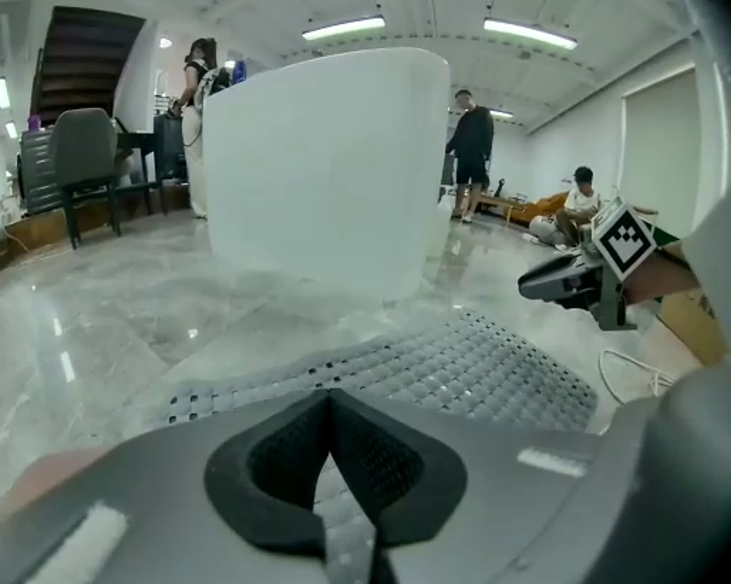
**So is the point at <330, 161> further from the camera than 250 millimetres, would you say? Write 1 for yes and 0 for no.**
1

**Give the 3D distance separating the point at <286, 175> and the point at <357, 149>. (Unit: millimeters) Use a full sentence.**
distance from the point at <286, 175> to the point at <357, 149> is roughly 198 millimetres

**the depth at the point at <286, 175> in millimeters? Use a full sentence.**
The point at <286, 175> is at a depth of 480 millimetres.

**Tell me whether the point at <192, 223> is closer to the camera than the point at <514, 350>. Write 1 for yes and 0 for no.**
0

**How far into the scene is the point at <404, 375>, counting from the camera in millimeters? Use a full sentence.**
The photo places the point at <404, 375> at a depth of 326 millimetres.

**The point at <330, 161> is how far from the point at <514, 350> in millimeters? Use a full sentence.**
The 3D distance between the point at <514, 350> and the point at <330, 161> comes to 571 millimetres.

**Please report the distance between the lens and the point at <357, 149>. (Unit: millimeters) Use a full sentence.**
The point at <357, 149> sits 412 millimetres from the camera.

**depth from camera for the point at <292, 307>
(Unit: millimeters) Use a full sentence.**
The depth at the point at <292, 307> is 451 millimetres.

